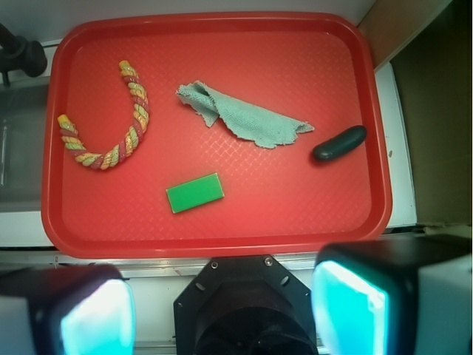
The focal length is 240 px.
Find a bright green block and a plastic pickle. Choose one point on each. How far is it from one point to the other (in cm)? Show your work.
Bright green block: at (194, 192), depth ≈ 28.0 cm
Plastic pickle: at (339, 144), depth ≈ 28.6 cm
Offset across the image ≈ 18.0 cm
Depth offset = 28.6 - 28.0 = 0.6 cm
Straight-line distance = sqrt(offset across the image^2 + depth offset^2) = sqrt(18.0^2 + 0.6^2) = 18.0 cm
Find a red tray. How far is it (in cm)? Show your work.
Pixel: (222, 244)
Edge pixels: (45, 139), (382, 130)
Apparent size = sqrt((382 - 45)^2 + (139 - 130)^2) = 337 px
Physical size ≈ 40.7 cm
Distance from the camera = focal length * physical size / apparent size = 240 * 40.7 / 337 = 29.0 cm
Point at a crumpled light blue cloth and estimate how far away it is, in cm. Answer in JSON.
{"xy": [247, 118], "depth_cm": 29.0}
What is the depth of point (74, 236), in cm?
27.6
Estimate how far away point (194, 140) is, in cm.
29.3
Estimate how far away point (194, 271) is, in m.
0.281
